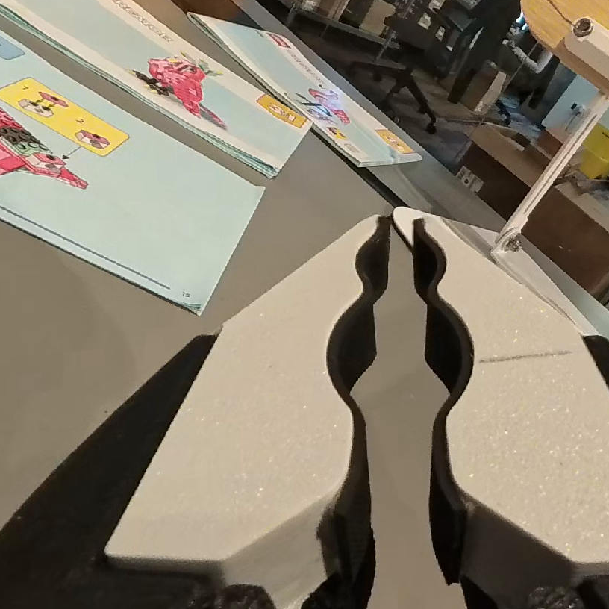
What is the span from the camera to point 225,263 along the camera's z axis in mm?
275

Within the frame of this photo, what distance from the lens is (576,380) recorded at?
0.270ft

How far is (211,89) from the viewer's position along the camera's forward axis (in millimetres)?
411

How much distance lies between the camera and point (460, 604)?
0.20 metres

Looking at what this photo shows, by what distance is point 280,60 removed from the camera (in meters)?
0.54

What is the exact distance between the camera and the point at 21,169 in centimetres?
25.5
